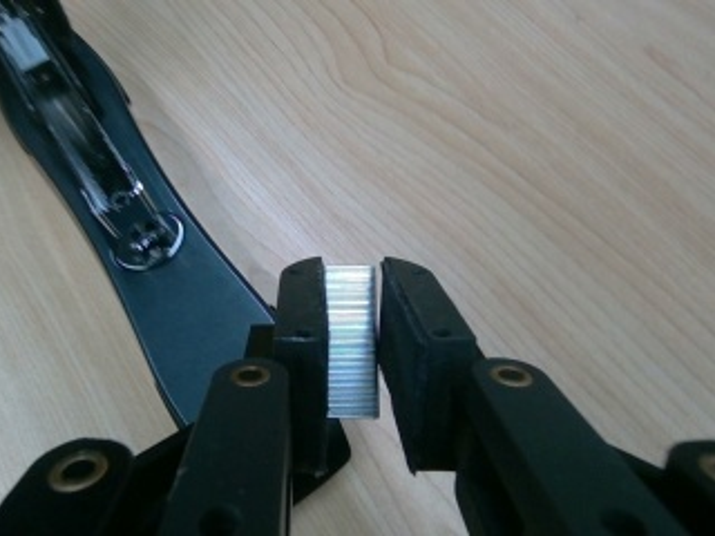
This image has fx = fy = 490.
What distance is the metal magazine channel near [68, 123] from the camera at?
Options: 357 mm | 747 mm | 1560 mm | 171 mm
171 mm
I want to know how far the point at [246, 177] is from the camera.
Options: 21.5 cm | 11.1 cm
21.5 cm
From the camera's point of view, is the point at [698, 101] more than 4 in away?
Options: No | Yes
Yes
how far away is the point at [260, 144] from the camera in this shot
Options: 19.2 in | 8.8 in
8.8 in
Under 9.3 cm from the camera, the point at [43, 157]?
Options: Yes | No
No
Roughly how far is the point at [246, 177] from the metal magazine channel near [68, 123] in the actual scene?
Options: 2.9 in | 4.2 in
2.9 in
